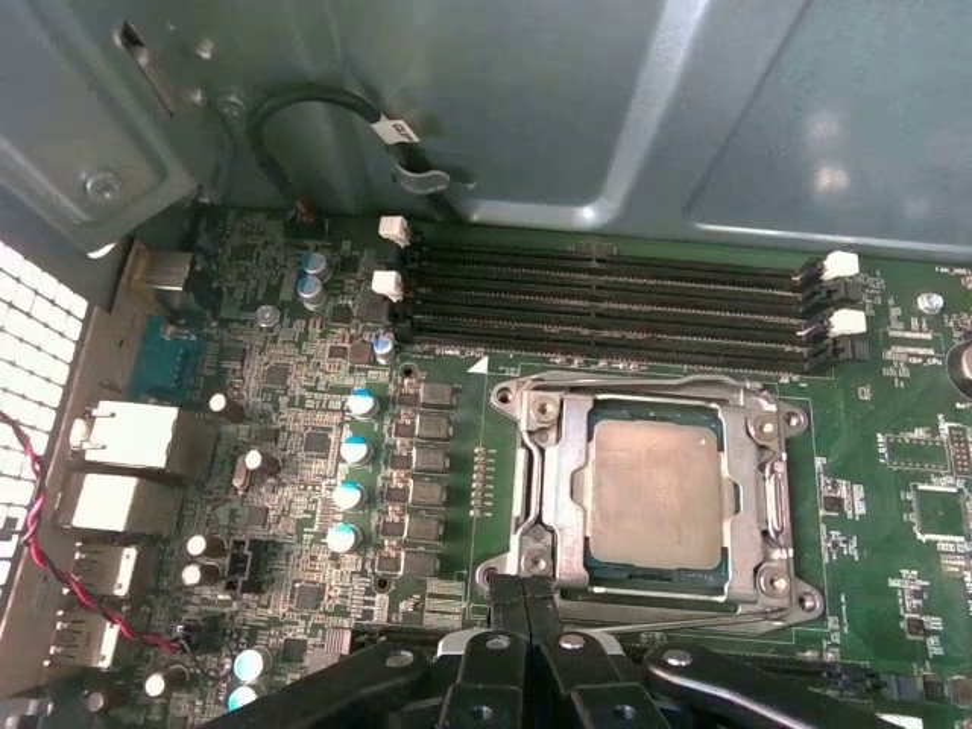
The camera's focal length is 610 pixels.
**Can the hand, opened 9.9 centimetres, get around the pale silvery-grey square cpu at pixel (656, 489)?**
Yes

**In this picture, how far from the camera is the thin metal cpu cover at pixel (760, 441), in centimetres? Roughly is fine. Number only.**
19

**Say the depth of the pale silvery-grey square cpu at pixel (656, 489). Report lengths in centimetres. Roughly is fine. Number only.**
18

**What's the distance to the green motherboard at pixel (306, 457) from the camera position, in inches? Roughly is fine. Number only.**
7

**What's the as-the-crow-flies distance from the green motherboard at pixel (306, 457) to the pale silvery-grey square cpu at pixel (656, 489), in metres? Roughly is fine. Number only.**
0.11

